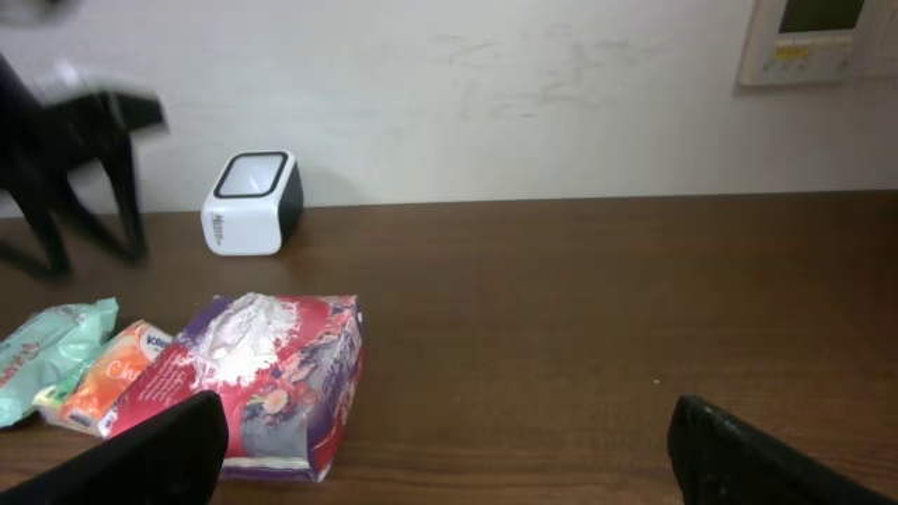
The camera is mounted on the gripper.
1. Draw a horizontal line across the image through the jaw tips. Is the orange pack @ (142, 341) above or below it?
above
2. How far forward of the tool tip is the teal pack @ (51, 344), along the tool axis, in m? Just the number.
0.202
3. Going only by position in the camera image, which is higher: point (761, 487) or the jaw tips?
the jaw tips
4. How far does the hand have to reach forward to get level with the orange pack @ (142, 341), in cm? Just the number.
18.6
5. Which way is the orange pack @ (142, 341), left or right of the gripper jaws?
left
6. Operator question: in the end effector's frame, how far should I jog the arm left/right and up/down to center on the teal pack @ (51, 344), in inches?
left: 11.6; down: 5.2
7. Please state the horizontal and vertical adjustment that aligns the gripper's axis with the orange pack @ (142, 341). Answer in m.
left: 0.212; down: 0.117
